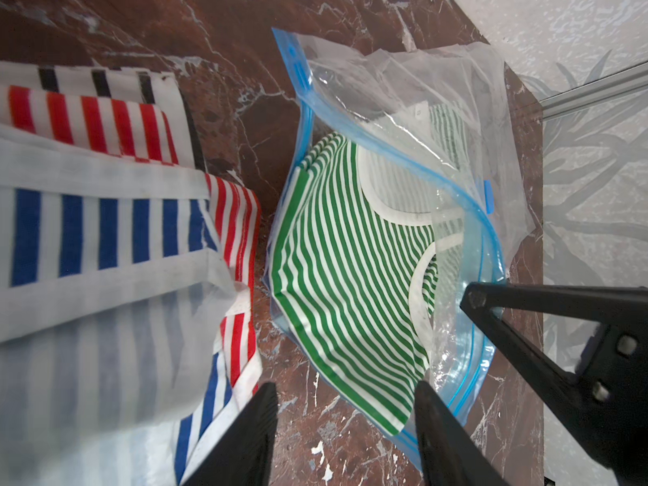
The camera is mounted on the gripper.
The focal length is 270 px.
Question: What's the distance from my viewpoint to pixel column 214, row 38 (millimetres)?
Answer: I'd estimate 178 millimetres.

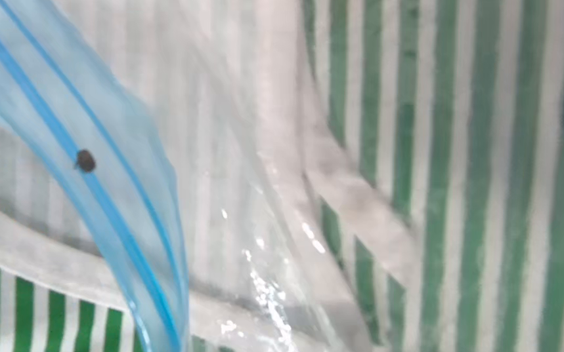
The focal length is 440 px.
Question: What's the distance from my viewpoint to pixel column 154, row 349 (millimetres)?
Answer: I'd estimate 92 millimetres.

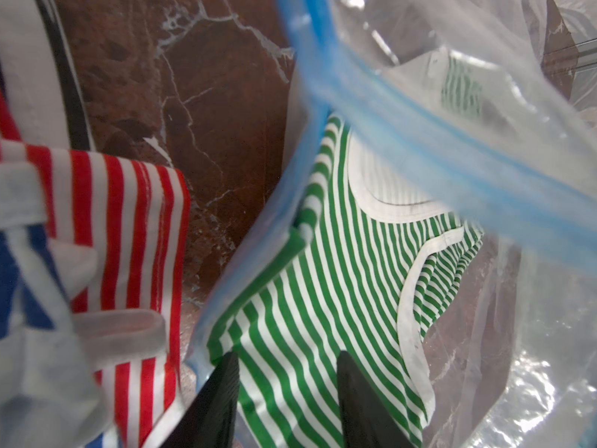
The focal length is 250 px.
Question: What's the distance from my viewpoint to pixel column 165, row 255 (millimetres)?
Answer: I'd estimate 107 millimetres.

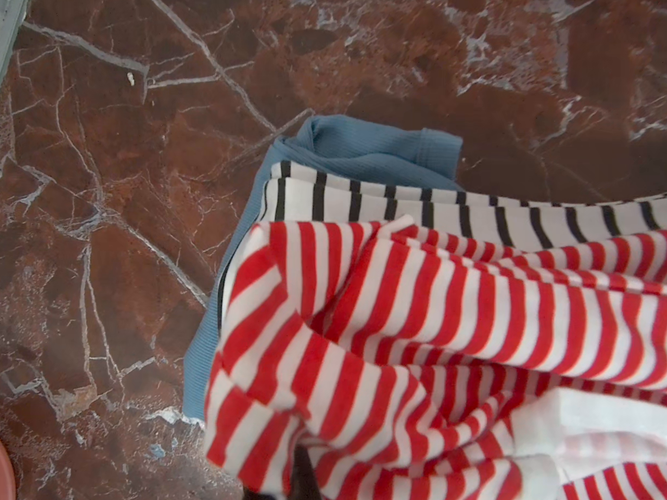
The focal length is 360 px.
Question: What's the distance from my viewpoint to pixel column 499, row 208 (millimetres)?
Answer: I'd estimate 202 millimetres.

